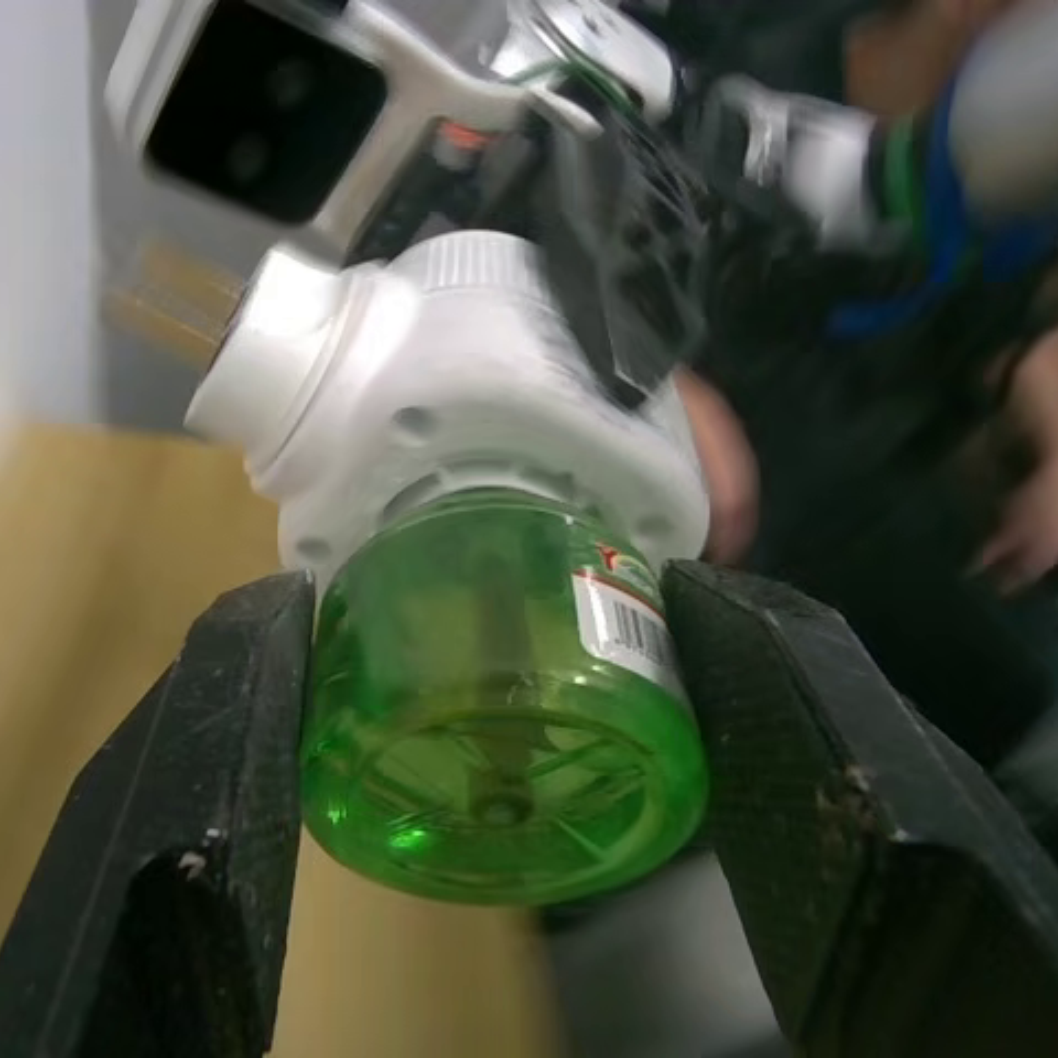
<question>Please work out how wide the green liquid bottle at 505,715 is. Give it in cm. Round it.</question>
<answer>4cm</answer>
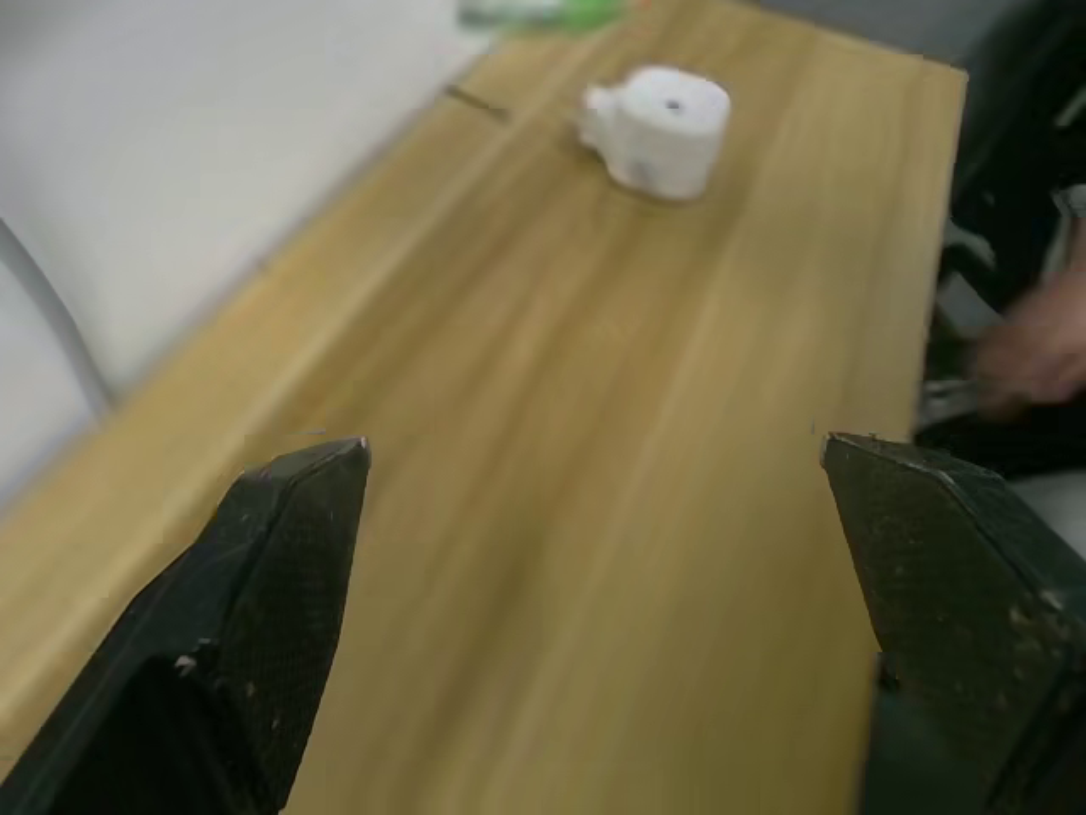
<question>Please work out how wide the mosquito repellent heater at 657,128 is. Give it in cm. Round it.</question>
<answer>8cm</answer>
